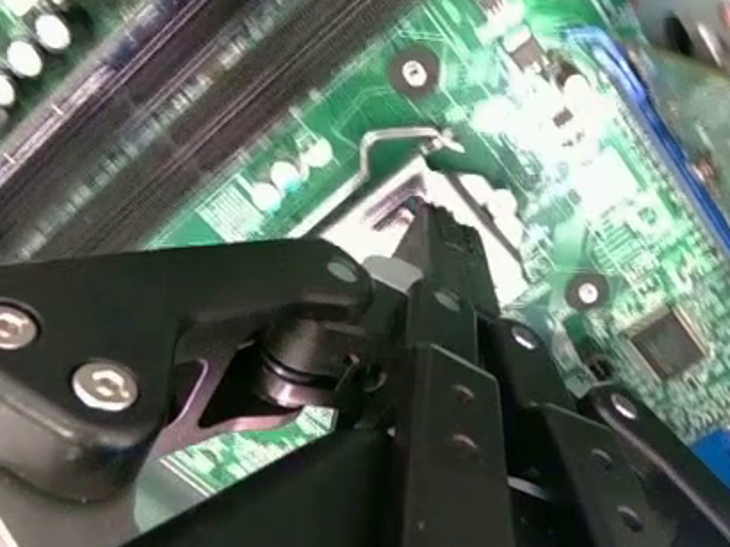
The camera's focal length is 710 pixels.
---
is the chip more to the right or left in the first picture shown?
right
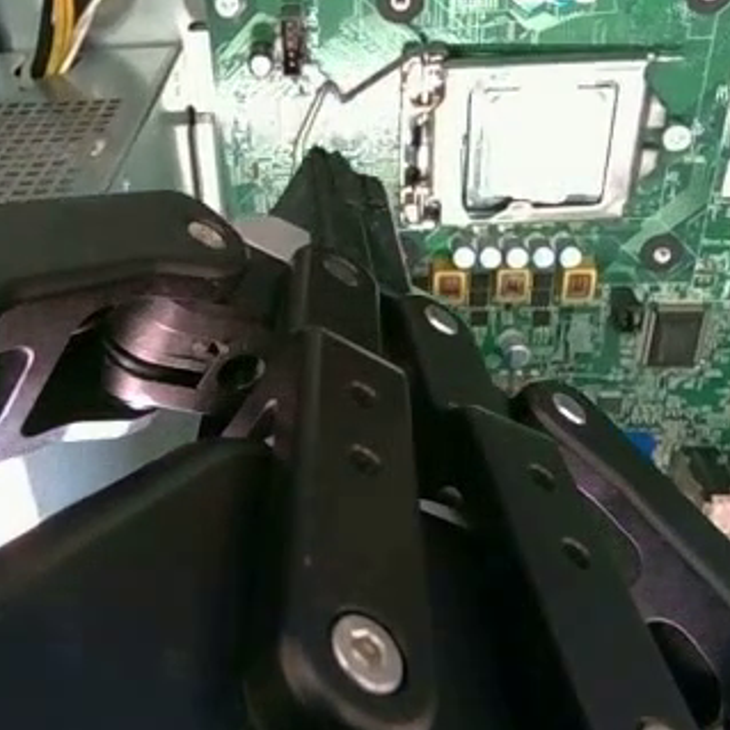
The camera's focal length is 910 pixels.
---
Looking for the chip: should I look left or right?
right
